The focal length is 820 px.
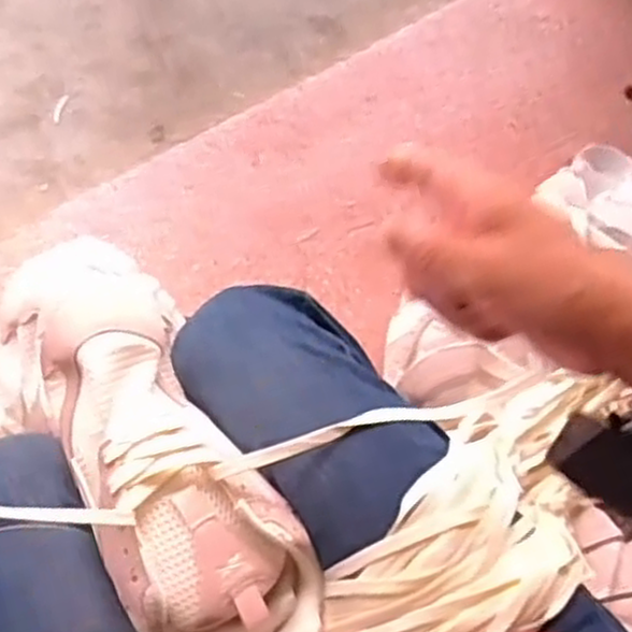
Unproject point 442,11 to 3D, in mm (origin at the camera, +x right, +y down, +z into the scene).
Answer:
(162, -395, 1121)

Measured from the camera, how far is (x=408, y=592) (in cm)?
43.1

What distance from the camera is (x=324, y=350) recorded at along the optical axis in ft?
1.65

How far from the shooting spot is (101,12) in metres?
1.11

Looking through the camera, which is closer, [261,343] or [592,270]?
[592,270]

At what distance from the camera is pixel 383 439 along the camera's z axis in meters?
0.47

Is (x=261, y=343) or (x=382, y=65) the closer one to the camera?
(x=261, y=343)

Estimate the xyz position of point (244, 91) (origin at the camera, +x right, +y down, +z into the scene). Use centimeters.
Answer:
(-9.3, -28.7, 107.9)

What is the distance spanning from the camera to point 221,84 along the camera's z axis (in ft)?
3.54

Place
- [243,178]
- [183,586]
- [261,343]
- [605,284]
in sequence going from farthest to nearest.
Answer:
[243,178] > [261,343] > [183,586] > [605,284]

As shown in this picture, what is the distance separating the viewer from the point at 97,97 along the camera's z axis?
41.88 inches

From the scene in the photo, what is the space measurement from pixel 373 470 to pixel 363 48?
775 millimetres

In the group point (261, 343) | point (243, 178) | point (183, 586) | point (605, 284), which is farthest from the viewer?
point (243, 178)

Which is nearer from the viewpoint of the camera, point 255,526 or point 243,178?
point 255,526

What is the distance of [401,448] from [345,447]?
3.3cm

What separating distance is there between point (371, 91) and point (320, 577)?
2.479ft

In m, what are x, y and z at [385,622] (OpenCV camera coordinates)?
(0.038, 0.165, 0.434)

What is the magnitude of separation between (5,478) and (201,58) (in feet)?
2.49

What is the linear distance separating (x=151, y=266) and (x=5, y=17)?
1.582 feet

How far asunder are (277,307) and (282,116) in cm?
58.5

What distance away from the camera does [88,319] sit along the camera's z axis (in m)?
0.45

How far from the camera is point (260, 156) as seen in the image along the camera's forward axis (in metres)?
1.05

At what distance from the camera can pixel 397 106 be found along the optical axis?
107.3cm
